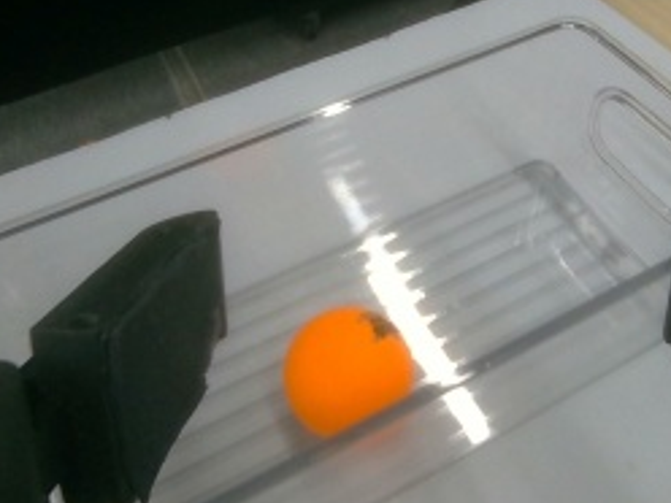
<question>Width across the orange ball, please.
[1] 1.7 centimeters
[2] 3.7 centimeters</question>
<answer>[2]</answer>
